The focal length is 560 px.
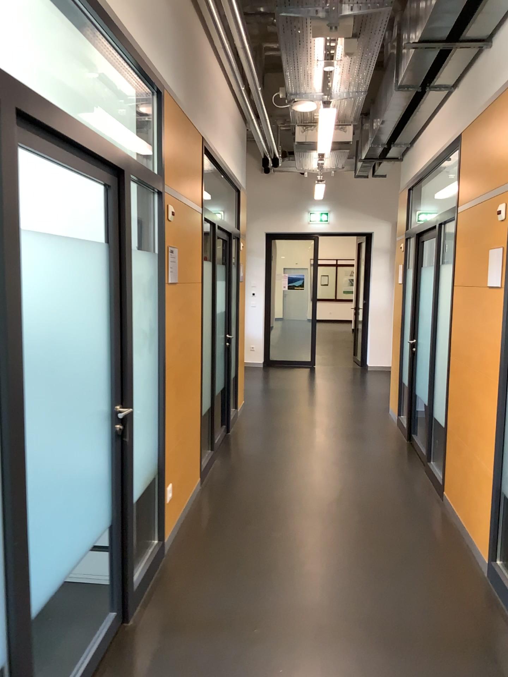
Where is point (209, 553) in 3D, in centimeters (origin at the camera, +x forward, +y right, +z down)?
(325, -25, 129)

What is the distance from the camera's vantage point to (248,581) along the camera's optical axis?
293 centimetres

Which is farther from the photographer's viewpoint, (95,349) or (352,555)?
(352,555)

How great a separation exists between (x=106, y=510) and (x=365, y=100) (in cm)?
405

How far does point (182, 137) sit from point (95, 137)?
1.70m

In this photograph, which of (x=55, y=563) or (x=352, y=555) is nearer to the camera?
(x=55, y=563)

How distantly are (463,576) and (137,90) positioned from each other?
3.11 m

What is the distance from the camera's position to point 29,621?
173 cm

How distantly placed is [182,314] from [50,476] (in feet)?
6.16

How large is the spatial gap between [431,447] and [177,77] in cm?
347

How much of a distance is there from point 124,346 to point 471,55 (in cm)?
280

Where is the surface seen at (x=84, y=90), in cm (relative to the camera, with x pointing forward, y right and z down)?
(348, -104, -150)

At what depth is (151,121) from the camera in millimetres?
2920

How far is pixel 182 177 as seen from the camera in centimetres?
358

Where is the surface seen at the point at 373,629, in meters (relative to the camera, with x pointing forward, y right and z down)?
(2.56, 0.55, 1.36)

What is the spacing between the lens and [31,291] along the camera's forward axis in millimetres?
1689

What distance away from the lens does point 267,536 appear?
346 centimetres

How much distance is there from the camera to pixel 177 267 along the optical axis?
3.53 m

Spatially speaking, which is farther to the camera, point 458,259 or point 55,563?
point 458,259

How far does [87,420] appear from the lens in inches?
87.5

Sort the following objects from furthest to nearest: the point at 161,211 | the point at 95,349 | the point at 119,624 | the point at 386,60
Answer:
1. the point at 386,60
2. the point at 161,211
3. the point at 119,624
4. the point at 95,349

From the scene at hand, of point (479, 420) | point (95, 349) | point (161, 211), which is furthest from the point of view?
point (479, 420)

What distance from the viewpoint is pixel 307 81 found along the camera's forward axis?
4660mm
